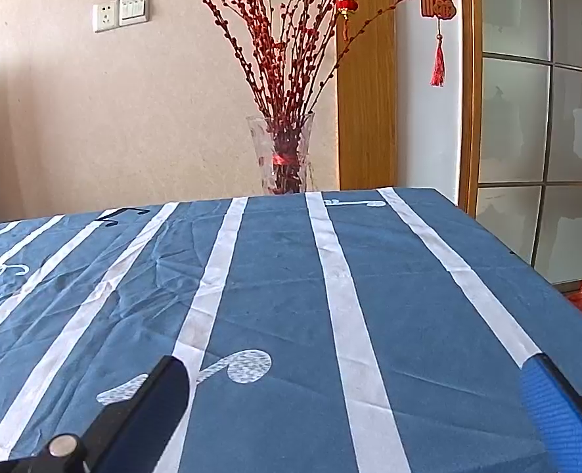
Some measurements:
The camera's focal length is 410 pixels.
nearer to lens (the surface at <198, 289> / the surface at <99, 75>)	the surface at <198, 289>
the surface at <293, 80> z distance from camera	0.714 m
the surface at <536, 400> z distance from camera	0.091 m
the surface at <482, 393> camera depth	0.235 m
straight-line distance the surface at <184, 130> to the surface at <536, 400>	1.095 m
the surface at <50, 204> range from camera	1.131 m
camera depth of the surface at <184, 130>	1.066 m
